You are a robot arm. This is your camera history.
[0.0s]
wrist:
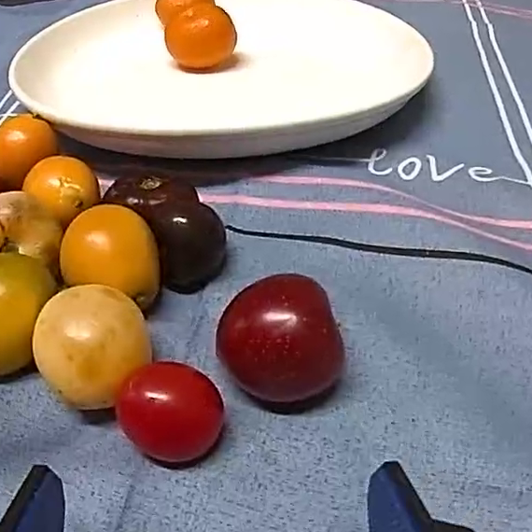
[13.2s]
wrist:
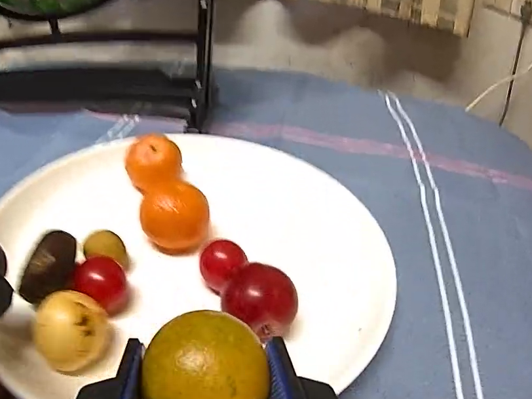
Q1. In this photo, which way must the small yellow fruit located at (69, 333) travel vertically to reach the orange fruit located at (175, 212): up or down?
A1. up

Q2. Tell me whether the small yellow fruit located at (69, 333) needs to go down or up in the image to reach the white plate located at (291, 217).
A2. up

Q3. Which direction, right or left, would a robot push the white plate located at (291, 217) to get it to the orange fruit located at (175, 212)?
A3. left

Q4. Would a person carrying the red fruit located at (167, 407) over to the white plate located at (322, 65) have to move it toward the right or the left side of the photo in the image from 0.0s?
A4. right

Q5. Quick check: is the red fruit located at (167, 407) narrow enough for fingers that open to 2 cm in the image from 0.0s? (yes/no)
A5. no

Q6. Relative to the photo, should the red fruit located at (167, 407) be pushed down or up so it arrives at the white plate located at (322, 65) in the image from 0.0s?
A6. up

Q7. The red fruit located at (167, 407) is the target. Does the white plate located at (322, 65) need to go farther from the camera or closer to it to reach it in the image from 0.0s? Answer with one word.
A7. closer

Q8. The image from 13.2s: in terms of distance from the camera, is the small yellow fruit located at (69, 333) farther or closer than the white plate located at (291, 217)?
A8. closer

